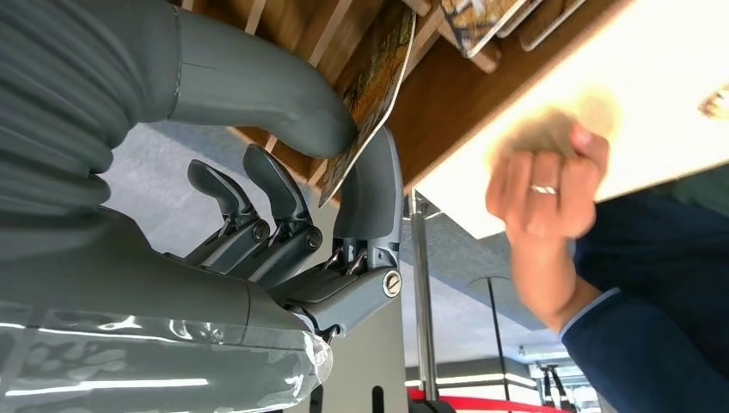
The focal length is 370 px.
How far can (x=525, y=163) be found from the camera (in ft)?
1.05

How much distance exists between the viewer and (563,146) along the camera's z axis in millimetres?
364

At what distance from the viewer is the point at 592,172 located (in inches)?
11.40

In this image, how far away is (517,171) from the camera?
1.063 ft

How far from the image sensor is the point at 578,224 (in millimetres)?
306

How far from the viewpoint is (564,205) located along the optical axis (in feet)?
1.00

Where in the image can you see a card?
(370, 95)

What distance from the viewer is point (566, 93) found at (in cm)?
31.6

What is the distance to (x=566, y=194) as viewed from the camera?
0.30 m
